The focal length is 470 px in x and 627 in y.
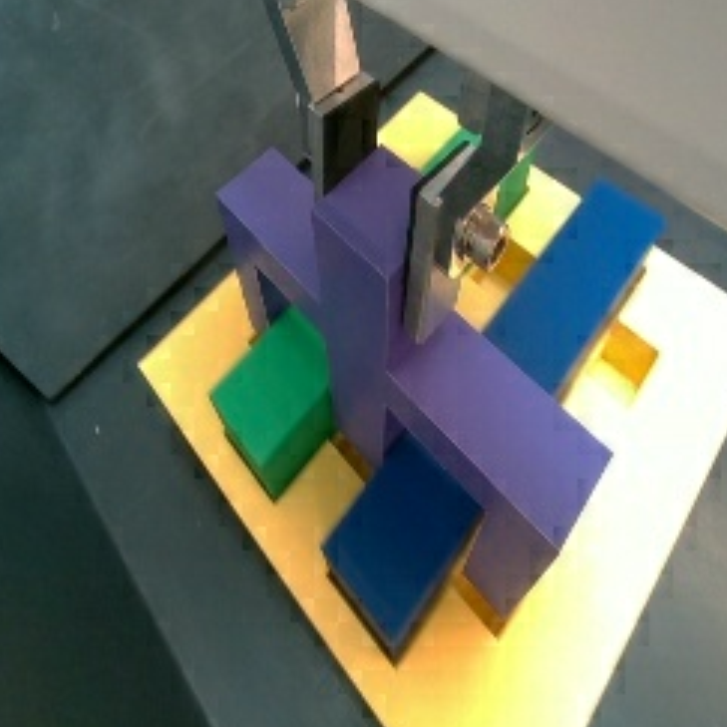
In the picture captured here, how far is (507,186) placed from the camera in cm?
25.6

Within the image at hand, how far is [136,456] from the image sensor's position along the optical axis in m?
0.28

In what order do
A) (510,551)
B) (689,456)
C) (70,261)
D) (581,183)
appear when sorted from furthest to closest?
(581,183) > (70,261) > (689,456) > (510,551)

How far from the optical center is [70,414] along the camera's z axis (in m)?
0.30

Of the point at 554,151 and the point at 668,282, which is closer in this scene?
the point at 668,282

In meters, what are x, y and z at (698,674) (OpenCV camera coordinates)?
(0.155, 0.108, 0.219)

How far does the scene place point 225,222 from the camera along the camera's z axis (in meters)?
0.20

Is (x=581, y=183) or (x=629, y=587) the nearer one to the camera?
(x=629, y=587)

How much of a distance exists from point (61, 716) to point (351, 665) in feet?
0.34

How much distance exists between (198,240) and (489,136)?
0.28 m

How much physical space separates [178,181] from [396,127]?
0.15 meters

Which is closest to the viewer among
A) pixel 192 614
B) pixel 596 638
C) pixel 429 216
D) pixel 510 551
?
pixel 429 216

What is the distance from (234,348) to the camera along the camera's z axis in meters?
0.25

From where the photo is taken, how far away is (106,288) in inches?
12.14

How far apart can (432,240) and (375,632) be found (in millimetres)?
138

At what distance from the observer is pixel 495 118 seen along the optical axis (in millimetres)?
98

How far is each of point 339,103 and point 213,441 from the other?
0.14 metres

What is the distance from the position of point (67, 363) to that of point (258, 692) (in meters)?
0.20

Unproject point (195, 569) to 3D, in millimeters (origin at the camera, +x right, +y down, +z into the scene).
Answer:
(-91, 84, 251)

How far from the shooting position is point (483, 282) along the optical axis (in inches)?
11.24

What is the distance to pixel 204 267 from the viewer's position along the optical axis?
344 millimetres

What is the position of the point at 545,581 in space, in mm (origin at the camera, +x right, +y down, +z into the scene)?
(73, 66, 189)
